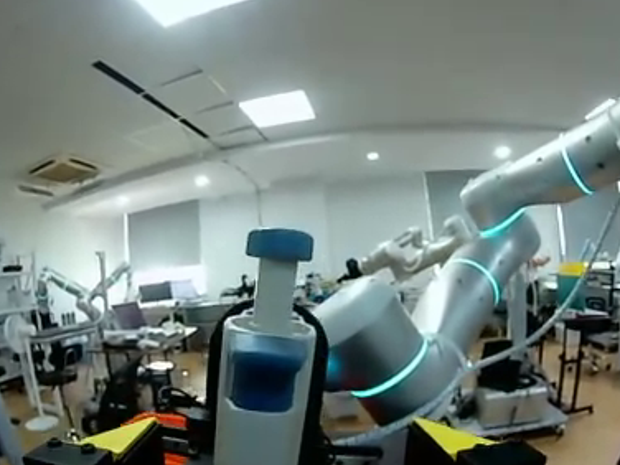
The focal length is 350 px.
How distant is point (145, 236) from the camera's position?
5.756 meters

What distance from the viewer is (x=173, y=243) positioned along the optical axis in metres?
5.654

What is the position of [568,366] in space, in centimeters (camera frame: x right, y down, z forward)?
(258.9, 115.5, 257.2)

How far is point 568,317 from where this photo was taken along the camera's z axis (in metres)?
1.699

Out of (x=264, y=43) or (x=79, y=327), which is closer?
(x=264, y=43)

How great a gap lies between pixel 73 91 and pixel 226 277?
3.901 meters

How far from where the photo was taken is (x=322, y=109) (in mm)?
3282

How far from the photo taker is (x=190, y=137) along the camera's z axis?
3.516 m

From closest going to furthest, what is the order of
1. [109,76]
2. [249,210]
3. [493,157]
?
[109,76], [493,157], [249,210]

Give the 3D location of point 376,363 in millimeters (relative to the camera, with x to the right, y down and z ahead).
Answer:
(67, 126, 321)

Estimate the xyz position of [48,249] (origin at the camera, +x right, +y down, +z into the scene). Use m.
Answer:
(-3.999, 0.084, 4.317)

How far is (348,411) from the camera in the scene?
225.2 cm

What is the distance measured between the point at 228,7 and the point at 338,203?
3804mm

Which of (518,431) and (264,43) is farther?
(264,43)

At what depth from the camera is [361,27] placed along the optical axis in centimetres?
202.3

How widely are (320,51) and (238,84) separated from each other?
2.422 feet

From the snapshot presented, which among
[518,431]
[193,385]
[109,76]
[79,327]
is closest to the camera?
[518,431]

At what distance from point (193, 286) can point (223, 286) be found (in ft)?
1.701

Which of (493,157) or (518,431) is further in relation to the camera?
(493,157)

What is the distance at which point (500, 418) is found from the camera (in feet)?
5.284

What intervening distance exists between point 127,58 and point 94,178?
107.33 inches

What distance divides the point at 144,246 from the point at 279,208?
2.537 metres

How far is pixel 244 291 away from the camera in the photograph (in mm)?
4489
